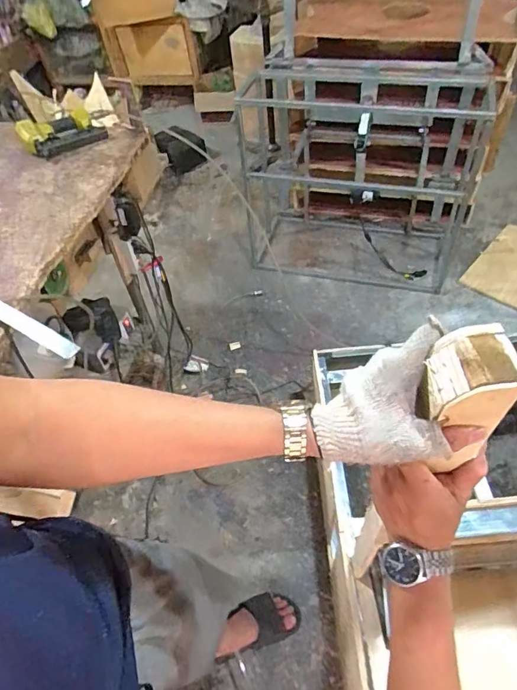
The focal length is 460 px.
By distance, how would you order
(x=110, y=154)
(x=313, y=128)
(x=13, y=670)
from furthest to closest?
1. (x=313, y=128)
2. (x=110, y=154)
3. (x=13, y=670)

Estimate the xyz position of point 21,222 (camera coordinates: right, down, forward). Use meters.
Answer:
(-0.519, -0.268, 1.008)

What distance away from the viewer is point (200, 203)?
2.159 metres

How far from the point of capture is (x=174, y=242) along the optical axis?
1.964 m

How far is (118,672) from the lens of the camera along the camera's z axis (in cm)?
38.2

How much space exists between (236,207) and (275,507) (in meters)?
1.330

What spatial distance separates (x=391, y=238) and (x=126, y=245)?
1111 mm

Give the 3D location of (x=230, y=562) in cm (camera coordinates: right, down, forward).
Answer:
(-7.7, 59.3, 125.5)

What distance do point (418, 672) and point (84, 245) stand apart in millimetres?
1073

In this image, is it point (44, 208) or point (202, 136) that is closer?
point (44, 208)

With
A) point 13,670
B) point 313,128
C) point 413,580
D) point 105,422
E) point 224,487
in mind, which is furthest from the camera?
point 313,128

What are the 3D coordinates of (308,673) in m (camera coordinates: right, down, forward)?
(0.116, 0.766, 1.072)

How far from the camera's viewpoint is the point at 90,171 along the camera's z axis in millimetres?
1126

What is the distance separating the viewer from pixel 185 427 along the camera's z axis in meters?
0.372

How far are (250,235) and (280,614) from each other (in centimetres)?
143.7

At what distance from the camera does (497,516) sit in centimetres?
66.0

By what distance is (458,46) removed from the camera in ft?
4.557

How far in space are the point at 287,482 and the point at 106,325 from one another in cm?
72.1

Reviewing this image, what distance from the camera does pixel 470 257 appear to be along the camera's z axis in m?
1.819

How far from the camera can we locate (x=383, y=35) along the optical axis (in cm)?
144.9

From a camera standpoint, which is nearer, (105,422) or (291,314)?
(105,422)

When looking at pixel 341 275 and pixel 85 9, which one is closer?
pixel 341 275

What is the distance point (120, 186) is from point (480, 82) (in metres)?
1.126
